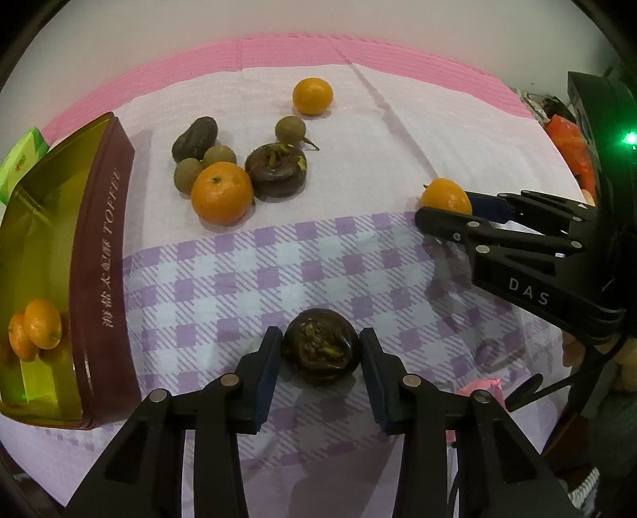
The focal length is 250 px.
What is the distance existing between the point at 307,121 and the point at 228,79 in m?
0.136

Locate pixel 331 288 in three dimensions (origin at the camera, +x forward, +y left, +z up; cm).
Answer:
(13.9, -0.8, -1.1)

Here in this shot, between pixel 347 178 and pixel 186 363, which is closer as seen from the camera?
pixel 186 363

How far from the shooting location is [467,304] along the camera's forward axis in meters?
0.140

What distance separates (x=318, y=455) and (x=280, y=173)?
167 mm

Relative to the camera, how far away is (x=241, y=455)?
0.103 meters

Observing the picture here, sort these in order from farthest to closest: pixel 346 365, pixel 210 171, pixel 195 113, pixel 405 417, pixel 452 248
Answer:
pixel 195 113 → pixel 452 248 → pixel 210 171 → pixel 346 365 → pixel 405 417

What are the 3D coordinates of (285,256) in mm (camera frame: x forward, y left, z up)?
(144, 19, 8)

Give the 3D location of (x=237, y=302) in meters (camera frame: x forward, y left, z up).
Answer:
(0.132, 0.045, -0.018)

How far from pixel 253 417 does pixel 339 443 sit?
76 mm

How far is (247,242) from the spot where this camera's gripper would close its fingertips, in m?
0.068

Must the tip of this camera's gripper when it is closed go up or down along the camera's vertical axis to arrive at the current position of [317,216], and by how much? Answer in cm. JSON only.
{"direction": "up", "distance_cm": 6.8}

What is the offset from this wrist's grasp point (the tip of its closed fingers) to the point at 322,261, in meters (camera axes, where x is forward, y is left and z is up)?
(0.014, -0.003, 0.039)

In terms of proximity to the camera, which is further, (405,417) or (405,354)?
(405,354)

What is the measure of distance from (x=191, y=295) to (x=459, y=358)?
0.166 m

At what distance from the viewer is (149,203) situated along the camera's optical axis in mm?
145

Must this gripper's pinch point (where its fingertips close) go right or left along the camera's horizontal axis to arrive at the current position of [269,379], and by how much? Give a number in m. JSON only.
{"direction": "left", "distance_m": 0.019}

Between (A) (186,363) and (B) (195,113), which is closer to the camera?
(A) (186,363)

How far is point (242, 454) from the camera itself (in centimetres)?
10.3

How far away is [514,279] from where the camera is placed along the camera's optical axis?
0.258ft

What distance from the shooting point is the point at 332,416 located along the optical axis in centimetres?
11.6

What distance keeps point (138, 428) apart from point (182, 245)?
116 mm

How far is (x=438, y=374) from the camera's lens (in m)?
0.124

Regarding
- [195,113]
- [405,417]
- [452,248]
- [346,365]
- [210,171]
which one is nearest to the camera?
[405,417]

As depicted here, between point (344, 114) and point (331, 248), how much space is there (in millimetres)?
144

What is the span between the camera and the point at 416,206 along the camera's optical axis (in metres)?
0.167

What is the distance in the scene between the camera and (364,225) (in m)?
0.156
